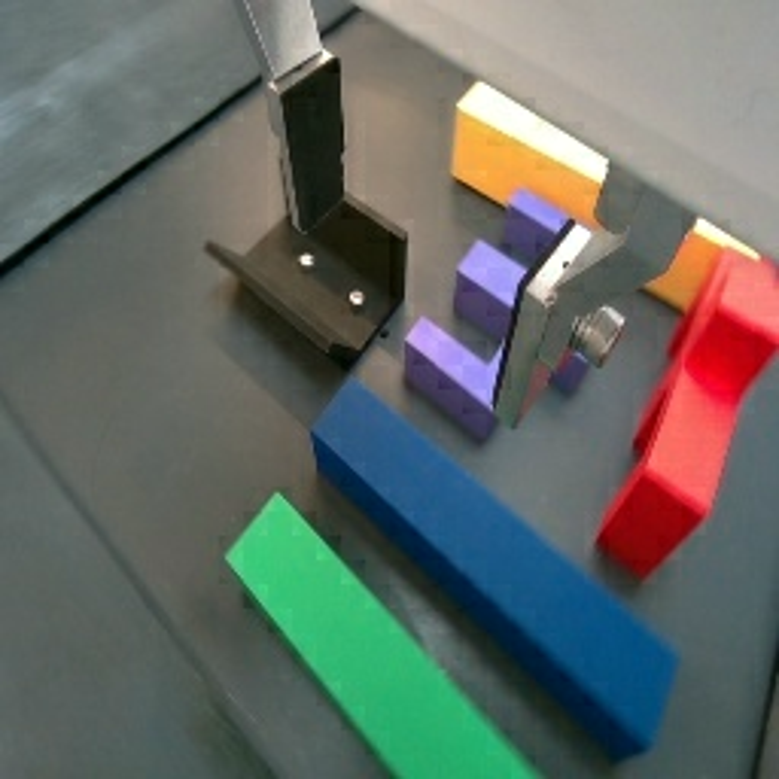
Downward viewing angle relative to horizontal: 54°
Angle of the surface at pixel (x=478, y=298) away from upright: 1°
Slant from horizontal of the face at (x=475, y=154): 88°
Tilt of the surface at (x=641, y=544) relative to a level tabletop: 90°
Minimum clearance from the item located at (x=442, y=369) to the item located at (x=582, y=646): 4.0 cm
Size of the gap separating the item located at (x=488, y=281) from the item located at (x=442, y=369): 3.9 cm
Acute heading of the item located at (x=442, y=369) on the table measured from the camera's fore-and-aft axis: 59°
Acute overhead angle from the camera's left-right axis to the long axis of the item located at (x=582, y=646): 37°
